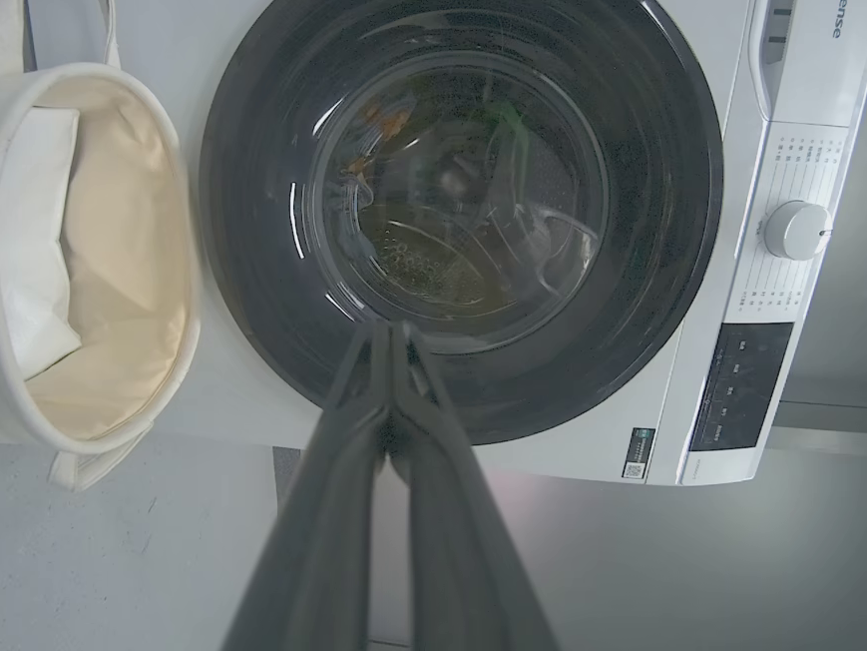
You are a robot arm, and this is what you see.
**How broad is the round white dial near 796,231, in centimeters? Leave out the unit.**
5.5

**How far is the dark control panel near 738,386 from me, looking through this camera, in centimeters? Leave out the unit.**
52.2

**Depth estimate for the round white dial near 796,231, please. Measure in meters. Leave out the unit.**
0.454

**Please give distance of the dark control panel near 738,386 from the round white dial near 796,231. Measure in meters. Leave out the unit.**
0.177

